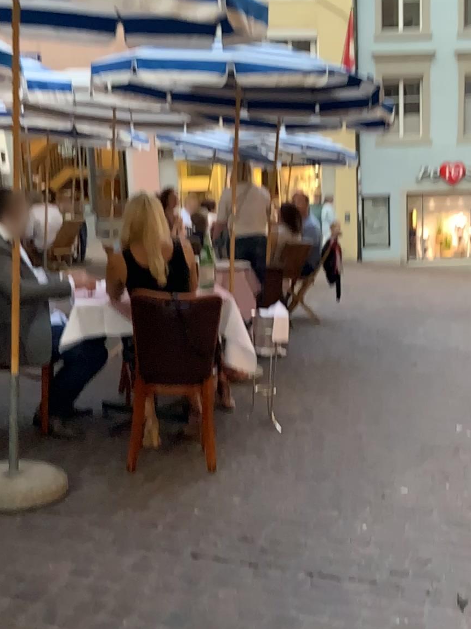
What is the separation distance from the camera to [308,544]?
3214mm

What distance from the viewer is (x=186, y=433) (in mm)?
4508

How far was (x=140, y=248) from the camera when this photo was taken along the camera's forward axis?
4.19 meters

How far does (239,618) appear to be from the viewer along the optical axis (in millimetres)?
2689

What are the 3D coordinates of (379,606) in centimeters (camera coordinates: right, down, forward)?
(45, 92, 275)

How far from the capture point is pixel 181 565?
3.05 m

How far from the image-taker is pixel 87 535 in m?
3.28

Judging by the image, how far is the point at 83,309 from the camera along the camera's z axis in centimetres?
450

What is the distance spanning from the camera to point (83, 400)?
15.3 ft

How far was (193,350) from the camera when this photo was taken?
413cm
